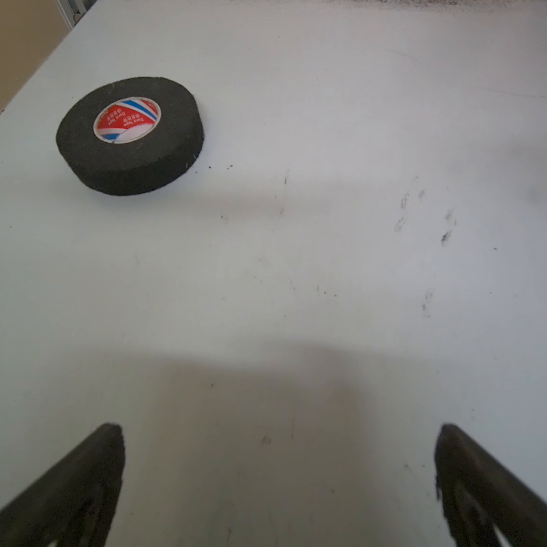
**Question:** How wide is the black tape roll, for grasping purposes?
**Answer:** Roughly 0.085 m.

